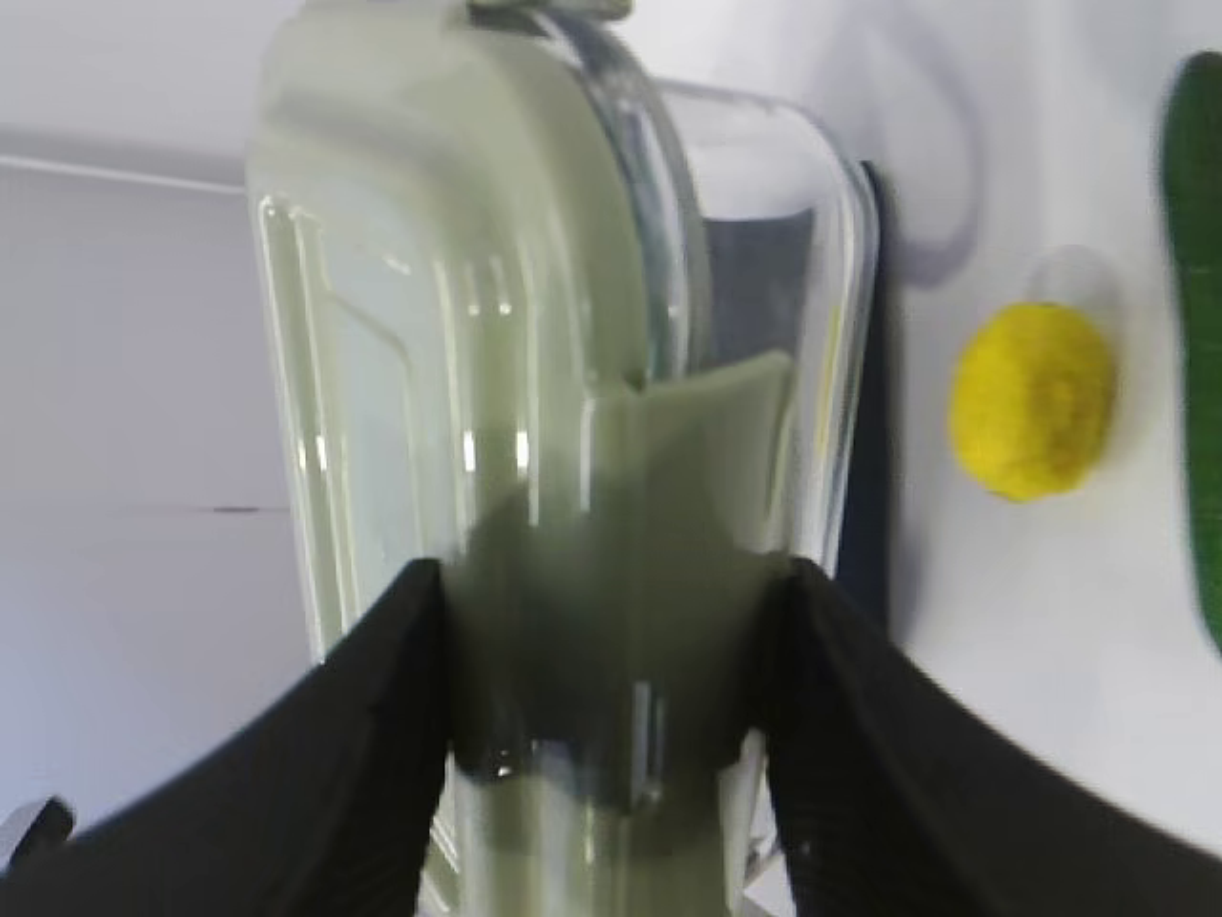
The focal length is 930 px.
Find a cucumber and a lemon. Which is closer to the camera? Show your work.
Cucumber: pixel (1194, 113), depth ≈ 26.4 cm
Lemon: pixel (1033, 396), depth ≈ 31.3 cm
Compare the depths: 26.4 < 31.3
Answer: cucumber
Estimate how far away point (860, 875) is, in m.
0.078
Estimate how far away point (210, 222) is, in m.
1.082
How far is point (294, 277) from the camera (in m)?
0.148
